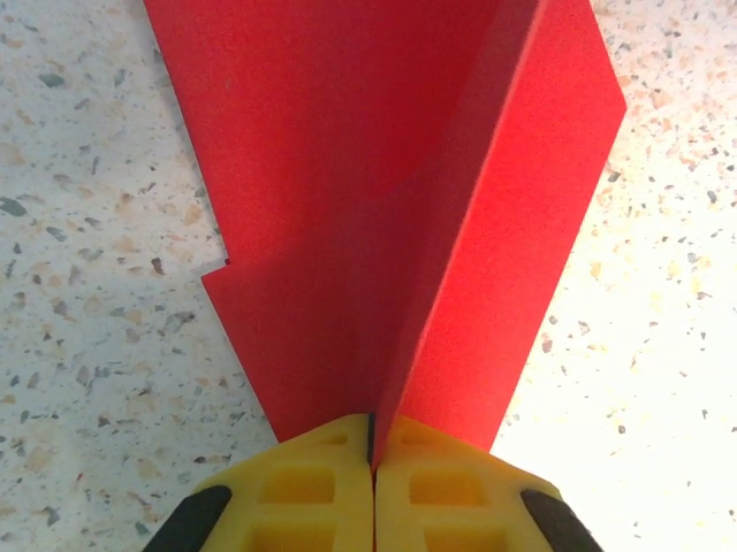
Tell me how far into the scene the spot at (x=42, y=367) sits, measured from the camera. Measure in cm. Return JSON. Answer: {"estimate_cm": 8.7}
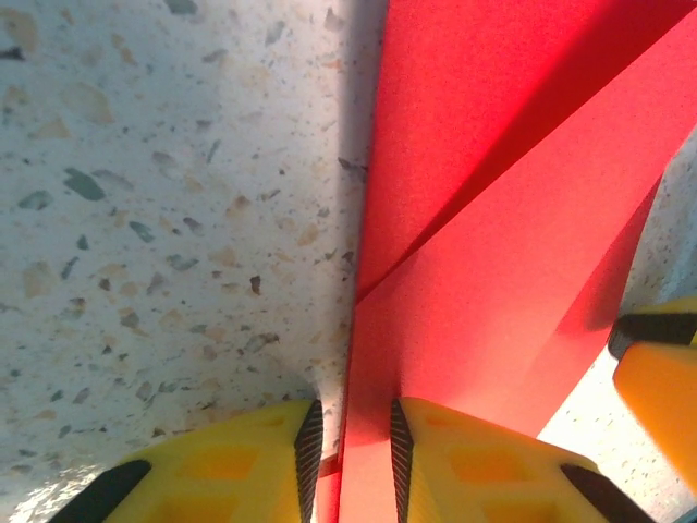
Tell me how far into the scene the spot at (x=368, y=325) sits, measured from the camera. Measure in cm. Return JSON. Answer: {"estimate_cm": 8.4}
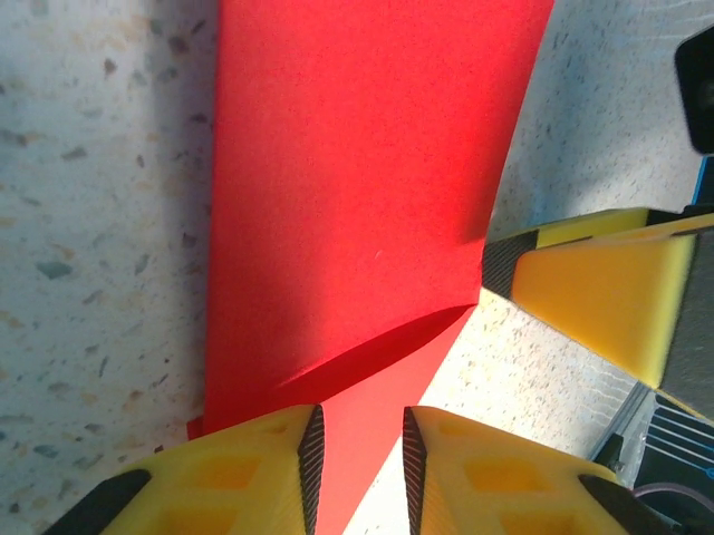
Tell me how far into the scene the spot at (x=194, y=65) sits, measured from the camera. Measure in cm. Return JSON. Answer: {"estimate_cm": 7.3}
